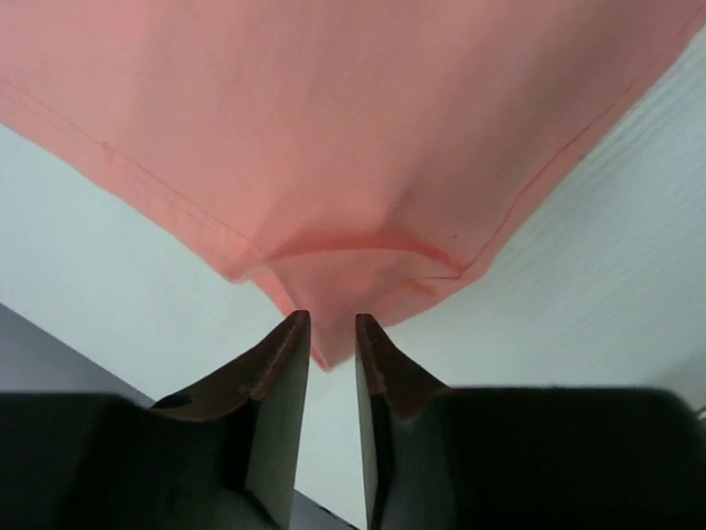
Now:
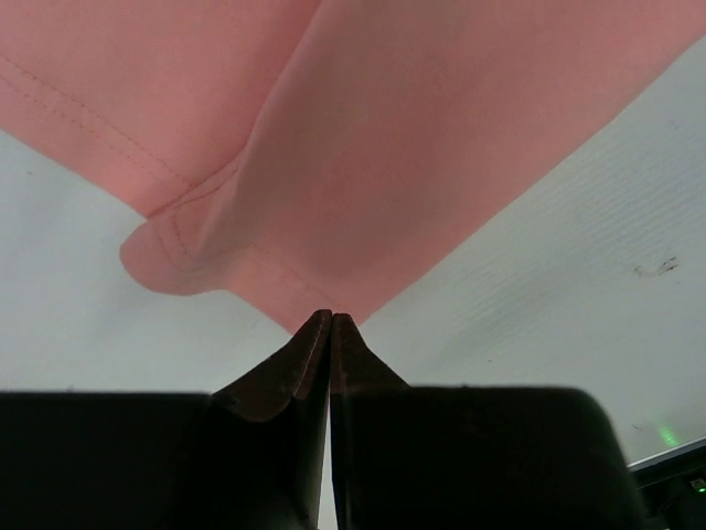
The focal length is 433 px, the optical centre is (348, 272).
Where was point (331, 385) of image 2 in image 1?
on the gripper
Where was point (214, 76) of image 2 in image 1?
[100, 78]
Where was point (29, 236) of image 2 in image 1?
[54, 217]
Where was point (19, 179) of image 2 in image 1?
[39, 175]
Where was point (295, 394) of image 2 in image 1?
on the gripper
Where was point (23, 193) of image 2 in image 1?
[44, 185]
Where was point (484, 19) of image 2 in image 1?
out of view
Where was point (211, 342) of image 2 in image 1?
[174, 294]
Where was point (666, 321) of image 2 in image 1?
[549, 239]
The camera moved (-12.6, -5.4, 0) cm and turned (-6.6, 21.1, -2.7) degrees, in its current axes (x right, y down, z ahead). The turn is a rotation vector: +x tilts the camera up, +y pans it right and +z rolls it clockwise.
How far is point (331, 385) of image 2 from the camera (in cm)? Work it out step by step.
Match in image 1: it moves with the camera, so can't triangulate
Estimated depth ≈ 8.4 cm
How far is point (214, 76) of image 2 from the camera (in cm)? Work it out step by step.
Match in image 1: (100, 78)
Lens distortion: small
Without the rotation = (100, 78) rotated by (6.6, -21.1, 2.7) degrees = (-206, -101)
Parallax in x = -206 - 214 = -420 px
Pixels from centre = -206 - 348 = -554 px
Depth = (focal length * move right - pixels from centre * move ahead) / parallax = (433 * (-12.6) - (-554) * 0) / (-420) = (-5455.8 - 0) / (-420) = -5455.8 / (-420) = 13.0 cm
